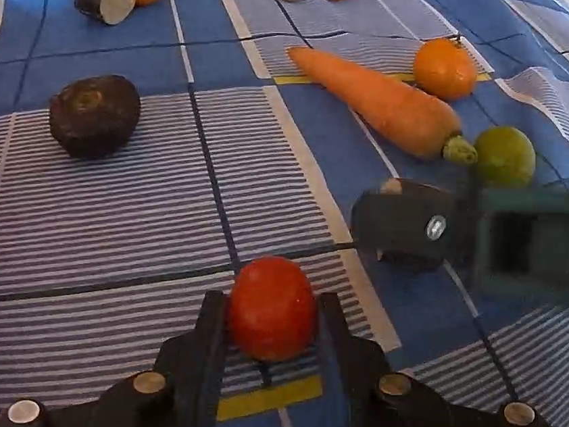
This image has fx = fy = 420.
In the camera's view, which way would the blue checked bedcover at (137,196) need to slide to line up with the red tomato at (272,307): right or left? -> Right
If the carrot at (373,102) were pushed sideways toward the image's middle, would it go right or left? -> Left
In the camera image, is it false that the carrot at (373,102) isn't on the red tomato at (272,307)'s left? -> No
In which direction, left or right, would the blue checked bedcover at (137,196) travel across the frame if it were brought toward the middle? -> Right
